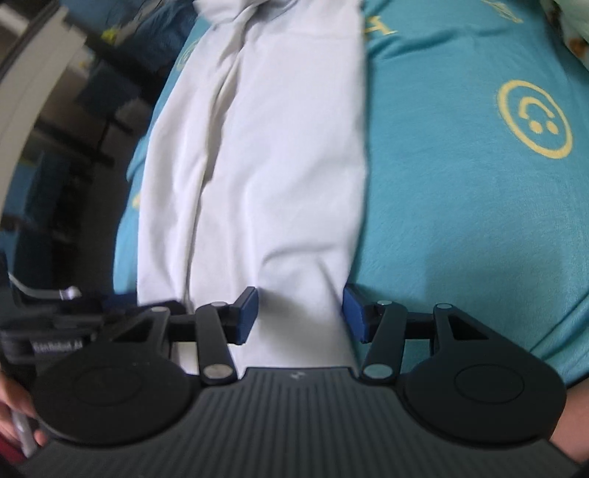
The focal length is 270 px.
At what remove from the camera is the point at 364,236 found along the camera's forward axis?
0.567 feet

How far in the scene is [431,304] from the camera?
0.144m

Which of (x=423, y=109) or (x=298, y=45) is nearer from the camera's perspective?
(x=423, y=109)

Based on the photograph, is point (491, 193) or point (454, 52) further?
point (454, 52)

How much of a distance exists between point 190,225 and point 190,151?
7.6 cm

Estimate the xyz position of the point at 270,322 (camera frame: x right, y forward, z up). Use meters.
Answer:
(-0.018, 0.167, -0.059)

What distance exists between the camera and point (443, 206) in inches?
6.18

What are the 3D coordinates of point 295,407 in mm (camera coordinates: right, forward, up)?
(-1, 46, -35)

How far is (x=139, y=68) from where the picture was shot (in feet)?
2.218

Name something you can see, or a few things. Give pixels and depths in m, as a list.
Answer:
- garment [276,147]: 0.199 m

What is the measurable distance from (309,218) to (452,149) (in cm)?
11.2

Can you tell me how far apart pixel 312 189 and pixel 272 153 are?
47mm

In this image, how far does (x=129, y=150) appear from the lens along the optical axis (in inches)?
48.21

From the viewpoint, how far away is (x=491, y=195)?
145 millimetres

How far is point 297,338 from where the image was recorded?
158 millimetres

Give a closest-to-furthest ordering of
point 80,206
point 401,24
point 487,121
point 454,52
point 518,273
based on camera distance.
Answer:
point 518,273
point 487,121
point 454,52
point 401,24
point 80,206

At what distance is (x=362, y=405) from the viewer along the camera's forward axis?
4.6cm

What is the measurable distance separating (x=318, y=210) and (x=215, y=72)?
0.229 m
